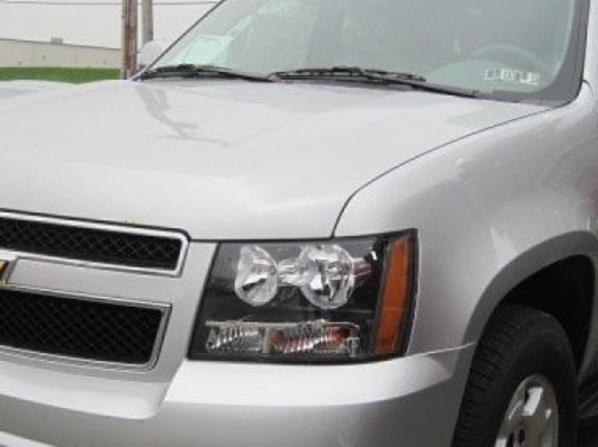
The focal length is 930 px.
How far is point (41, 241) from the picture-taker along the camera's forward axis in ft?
6.88

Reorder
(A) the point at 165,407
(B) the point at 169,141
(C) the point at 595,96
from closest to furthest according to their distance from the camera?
(A) the point at 165,407
(B) the point at 169,141
(C) the point at 595,96

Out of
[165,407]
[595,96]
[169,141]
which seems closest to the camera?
[165,407]

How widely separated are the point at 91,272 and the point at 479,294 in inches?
34.4

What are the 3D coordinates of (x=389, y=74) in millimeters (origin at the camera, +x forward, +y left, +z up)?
(3128, -300, 495)

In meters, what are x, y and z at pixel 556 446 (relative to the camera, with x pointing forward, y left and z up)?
(2.64, -0.74, -0.64)

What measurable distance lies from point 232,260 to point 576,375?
4.19ft

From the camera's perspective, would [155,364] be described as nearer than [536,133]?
Yes

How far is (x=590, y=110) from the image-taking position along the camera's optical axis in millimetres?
2849

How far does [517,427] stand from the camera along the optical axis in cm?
245

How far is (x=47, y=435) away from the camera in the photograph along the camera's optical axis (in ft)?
6.64

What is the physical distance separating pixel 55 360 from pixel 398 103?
124cm

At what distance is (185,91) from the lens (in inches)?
122

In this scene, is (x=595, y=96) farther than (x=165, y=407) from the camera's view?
Yes

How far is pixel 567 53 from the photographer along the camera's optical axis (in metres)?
3.02

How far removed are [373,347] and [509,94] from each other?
4.17 ft

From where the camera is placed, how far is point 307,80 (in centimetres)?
319

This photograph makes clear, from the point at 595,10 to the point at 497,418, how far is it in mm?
1581

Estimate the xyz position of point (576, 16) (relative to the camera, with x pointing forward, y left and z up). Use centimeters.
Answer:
(312, -92, 69)

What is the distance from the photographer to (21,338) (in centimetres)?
214

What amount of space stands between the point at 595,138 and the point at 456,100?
1.43 ft

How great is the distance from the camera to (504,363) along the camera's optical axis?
7.40ft
